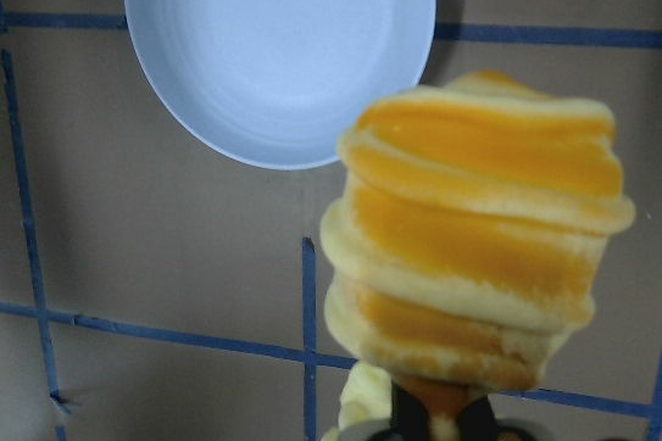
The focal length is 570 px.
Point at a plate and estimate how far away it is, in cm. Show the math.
Location: (281, 14)
Opposite edges: (131, 34), (432, 34)
Apparent size = 432 - 131 = 301 px
True size ~ 18.0 cm
Depth = focal length * true size / apparent size = 570 * 18.0 / 301 = 34.1 cm
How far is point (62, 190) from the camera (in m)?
0.42
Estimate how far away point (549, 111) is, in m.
0.11
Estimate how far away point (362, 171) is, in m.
0.11
